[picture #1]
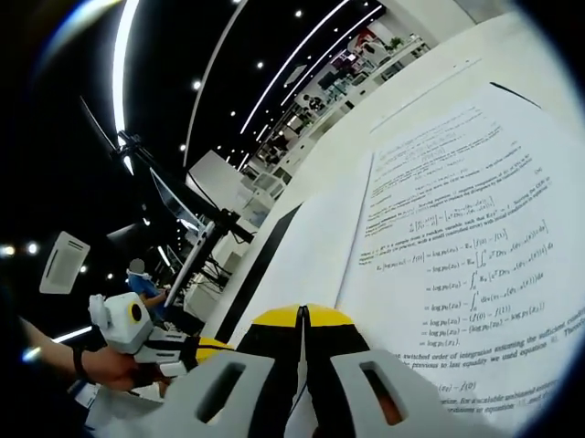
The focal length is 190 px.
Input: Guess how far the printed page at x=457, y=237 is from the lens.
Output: The printed page at x=457, y=237 sits 2.8 inches from the camera.
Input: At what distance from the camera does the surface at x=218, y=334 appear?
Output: In camera coordinates, the surface at x=218, y=334 has a depth of 11.3 inches.
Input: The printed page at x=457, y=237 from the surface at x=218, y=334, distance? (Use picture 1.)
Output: The printed page at x=457, y=237 and the surface at x=218, y=334 are 14.5 inches apart.
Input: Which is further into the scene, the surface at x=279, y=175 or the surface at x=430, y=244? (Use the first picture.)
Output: When the surface at x=279, y=175 and the surface at x=430, y=244 are compared by camera distance, the farther is the surface at x=279, y=175.
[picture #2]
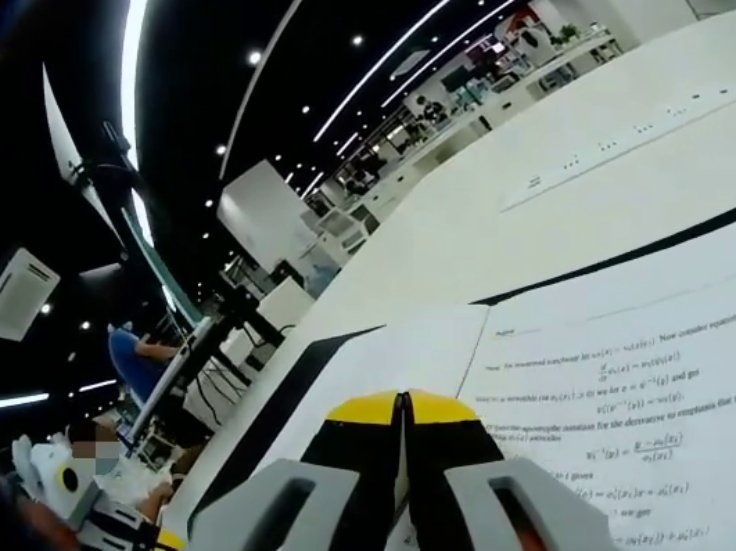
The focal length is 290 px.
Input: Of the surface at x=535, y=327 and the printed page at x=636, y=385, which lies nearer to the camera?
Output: Looking at the surface at x=535, y=327 and the printed page at x=636, y=385, the camera sits closer to the printed page at x=636, y=385.
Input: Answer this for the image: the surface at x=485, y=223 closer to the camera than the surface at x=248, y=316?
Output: yep
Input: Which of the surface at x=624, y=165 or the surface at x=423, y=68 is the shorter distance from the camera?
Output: In the comparison between the surface at x=624, y=165 and the surface at x=423, y=68, the closer to the camera is the surface at x=624, y=165.
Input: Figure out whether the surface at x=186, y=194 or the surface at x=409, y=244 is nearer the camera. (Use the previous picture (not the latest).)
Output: Between the surface at x=186, y=194 and the surface at x=409, y=244, the nearer to the camera turns out to be the surface at x=409, y=244.
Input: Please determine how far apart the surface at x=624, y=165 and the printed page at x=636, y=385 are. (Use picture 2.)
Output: From the surface at x=624, y=165 to the printed page at x=636, y=385 it is 7.0 inches.
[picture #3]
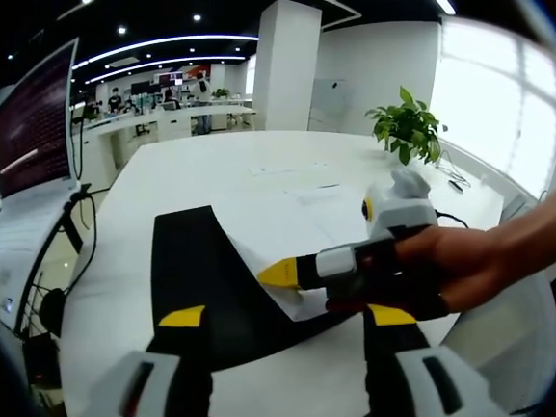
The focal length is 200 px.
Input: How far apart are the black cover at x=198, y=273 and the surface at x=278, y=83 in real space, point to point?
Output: The actual distance between the black cover at x=198, y=273 and the surface at x=278, y=83 is close to 113.9 inches.
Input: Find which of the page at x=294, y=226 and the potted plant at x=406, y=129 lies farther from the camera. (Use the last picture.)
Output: Given the page at x=294, y=226 and the potted plant at x=406, y=129, the farther one from the lens is the potted plant.
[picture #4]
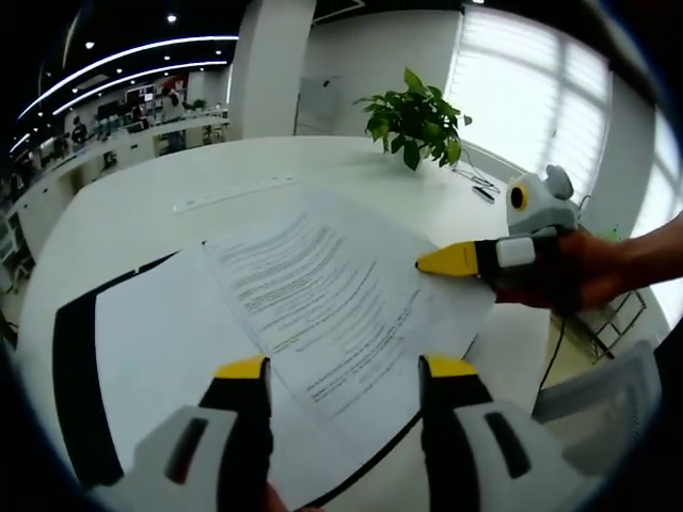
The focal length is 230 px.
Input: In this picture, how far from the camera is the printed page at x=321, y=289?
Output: The camera is separated from the printed page at x=321, y=289 by 9.1 inches.
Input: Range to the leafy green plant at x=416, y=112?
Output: The range from the camera to the leafy green plant at x=416, y=112 is 24.0 inches.
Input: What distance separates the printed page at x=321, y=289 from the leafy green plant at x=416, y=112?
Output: The estimated distance from the leafy green plant at x=416, y=112 to the printed page at x=321, y=289 is 27.2 inches.
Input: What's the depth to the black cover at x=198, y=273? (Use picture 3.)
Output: The distance from the camera to the black cover at x=198, y=273 is 10.5 inches.
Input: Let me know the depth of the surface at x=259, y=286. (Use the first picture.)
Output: The surface at x=259, y=286 is at a depth of 10.7 inches.
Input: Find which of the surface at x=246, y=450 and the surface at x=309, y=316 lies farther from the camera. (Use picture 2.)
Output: Comparing the surface at x=309, y=316 and the surface at x=246, y=450, the more distant object is the surface at x=309, y=316.
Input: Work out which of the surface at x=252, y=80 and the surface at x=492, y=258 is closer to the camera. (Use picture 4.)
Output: Checking the surface at x=252, y=80 against the surface at x=492, y=258, the one with less depth is the surface at x=492, y=258.
